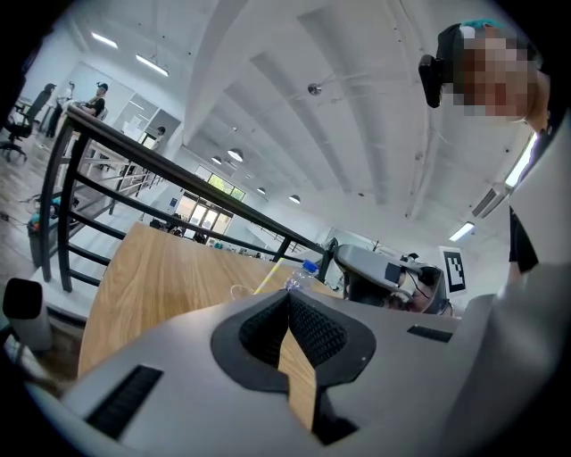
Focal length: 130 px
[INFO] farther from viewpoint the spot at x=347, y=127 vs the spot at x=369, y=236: the spot at x=369, y=236
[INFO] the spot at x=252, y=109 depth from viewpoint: 326 cm
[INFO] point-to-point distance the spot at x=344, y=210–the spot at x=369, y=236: 154 cm
